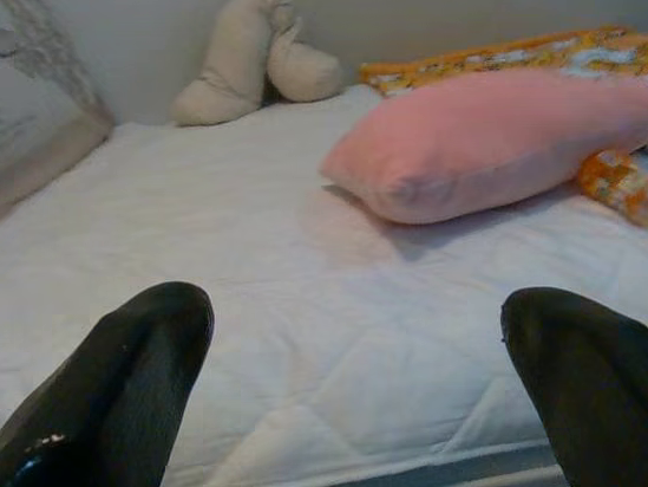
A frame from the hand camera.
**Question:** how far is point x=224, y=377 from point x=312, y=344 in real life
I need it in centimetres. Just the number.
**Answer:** 7.9

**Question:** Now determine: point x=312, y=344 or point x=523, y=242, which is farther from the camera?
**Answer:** point x=523, y=242

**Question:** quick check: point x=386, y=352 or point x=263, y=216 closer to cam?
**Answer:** point x=386, y=352

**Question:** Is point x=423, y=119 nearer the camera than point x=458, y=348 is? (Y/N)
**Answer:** N.

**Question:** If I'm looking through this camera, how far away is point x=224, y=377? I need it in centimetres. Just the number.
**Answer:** 40.1

